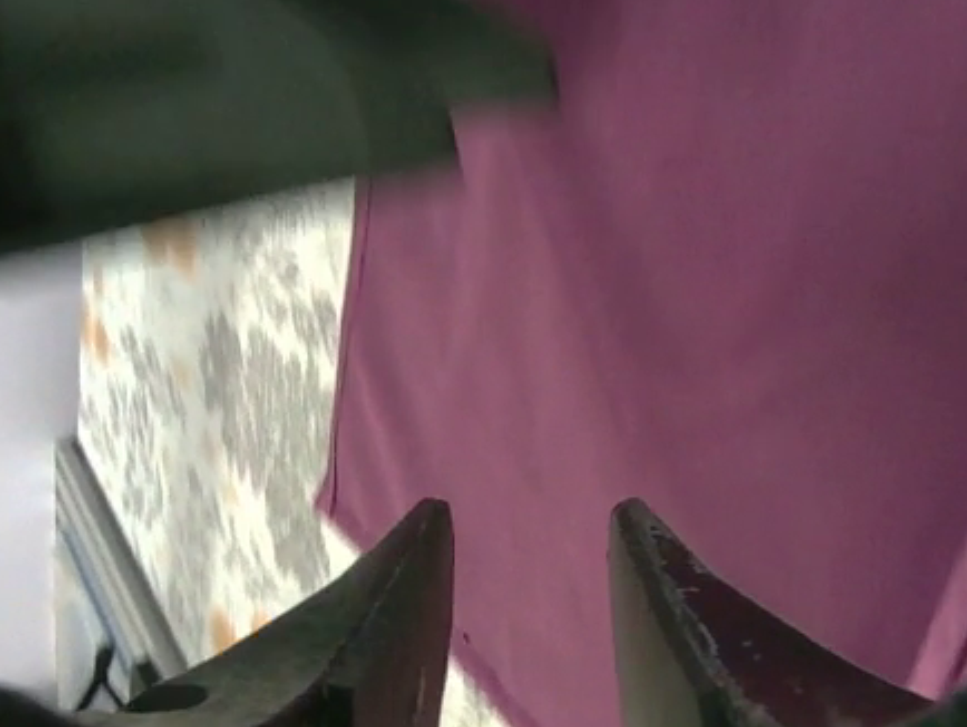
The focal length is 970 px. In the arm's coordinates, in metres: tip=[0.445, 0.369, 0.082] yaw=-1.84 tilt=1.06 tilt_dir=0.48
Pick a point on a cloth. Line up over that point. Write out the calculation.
Cloth: pixel (829, 293)
Spot straight below the gripper: (813, 446)
Gap right in the image ≈ 0.003 m
Gap up in the image ≈ 0.031 m
Image right, in the arm's axes = (cos(yaw), sin(yaw)) = (cos(-1.84), sin(-1.84)) = (-0.266, -0.964)
Image up, in the arm's axes = (-sin(yaw), cos(yaw)) = (0.964, -0.266)
Move = gap right × image right + gap up × image up = 0.003 × (-0.266, -0.964) + 0.031 × (0.964, -0.266) = (0.029, -0.011) m
Goal = tip + move = (0.445, 0.369) + (0.029, -0.011) = (0.474, 0.358) m
Length of the move = √(0.029² + (-0.011)²) = 0.031 m
Lined up before the move (within 0.02 m)? 0.031 ≥ 0.02, so no
